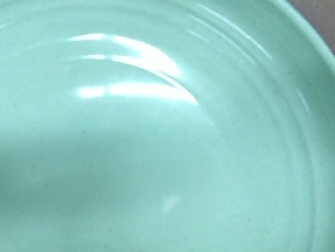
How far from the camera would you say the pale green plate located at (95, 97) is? about 16.6 centimetres
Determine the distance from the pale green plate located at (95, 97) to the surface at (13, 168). about 4.0 centimetres
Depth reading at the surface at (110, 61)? about 16.6 centimetres
